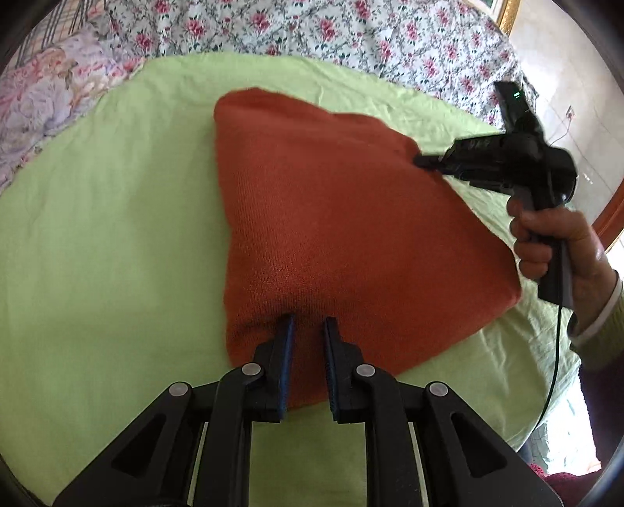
From the lens, point 323,456 is about ten centimetres away.
The estimated depth of point 468,307 from the camera is fifteen centimetres.
Judging by eye, point 274,198 is fourteen centimetres from the camera.
